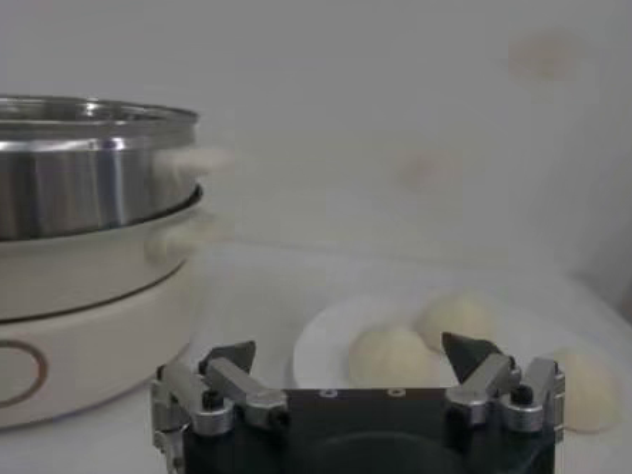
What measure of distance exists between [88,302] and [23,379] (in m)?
0.065

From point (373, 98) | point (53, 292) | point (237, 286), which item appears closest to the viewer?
point (53, 292)

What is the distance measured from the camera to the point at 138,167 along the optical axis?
0.327 metres

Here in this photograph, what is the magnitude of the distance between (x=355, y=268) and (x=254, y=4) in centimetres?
40.8

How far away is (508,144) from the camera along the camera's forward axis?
67.5cm

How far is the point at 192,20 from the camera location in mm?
701

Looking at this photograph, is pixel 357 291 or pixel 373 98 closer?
pixel 357 291

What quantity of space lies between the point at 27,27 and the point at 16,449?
65.6 cm

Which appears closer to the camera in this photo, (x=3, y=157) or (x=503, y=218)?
(x=3, y=157)

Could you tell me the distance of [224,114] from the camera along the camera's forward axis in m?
0.719

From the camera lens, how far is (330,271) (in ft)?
2.208

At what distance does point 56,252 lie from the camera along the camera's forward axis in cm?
30.2

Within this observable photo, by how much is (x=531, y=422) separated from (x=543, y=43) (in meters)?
0.640

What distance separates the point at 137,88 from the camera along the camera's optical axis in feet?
2.410

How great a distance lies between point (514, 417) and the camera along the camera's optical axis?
0.149 metres

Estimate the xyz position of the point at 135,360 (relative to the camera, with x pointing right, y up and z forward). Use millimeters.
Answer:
(-139, -95, 364)

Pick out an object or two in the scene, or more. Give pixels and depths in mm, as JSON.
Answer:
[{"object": "baozi", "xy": [390, 356], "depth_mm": 401}]

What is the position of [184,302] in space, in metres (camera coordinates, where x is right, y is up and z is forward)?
(-0.112, -0.056, 0.404)
